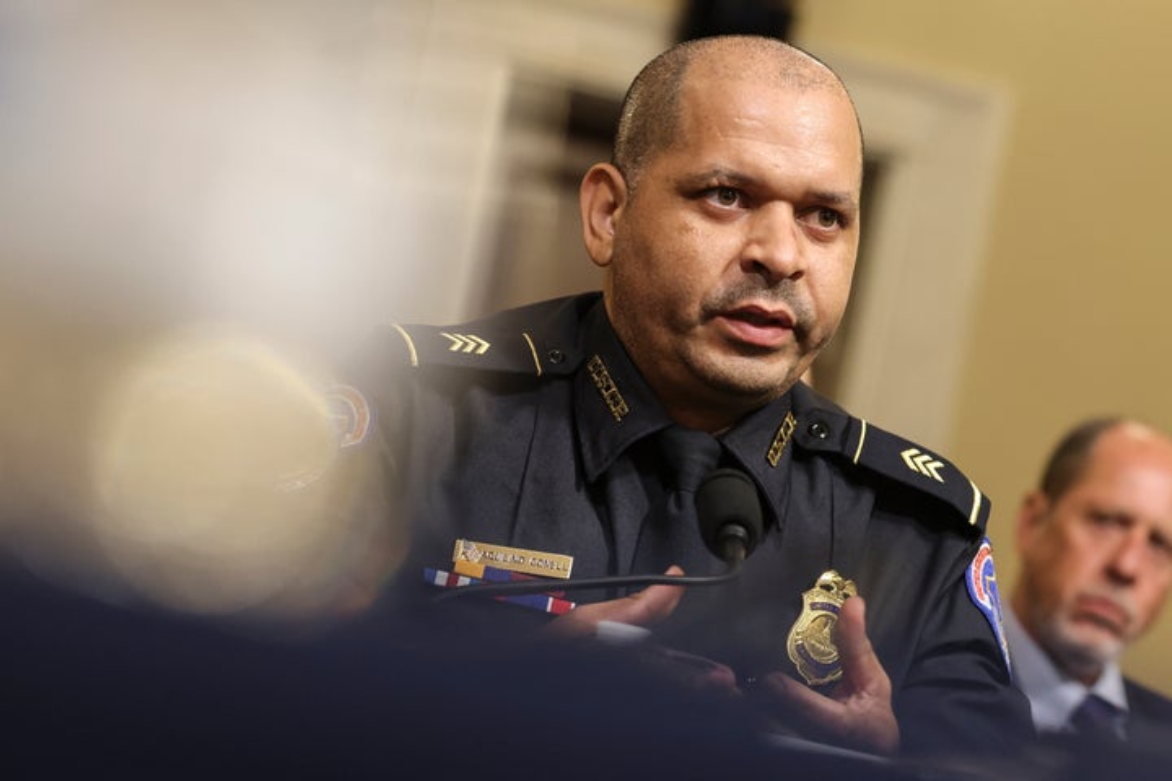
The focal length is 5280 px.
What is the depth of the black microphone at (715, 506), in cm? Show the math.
Edges: (445, 600), (747, 475)
Real size across the line of sight ≈ 17.8 cm
Size in pixels = √((747 - 445)² + (600 - 475)²) = 327 px
Distance from the camera = focal length · real size / size in pixels = 5280 · 17.8 / 327 = 287.4 cm
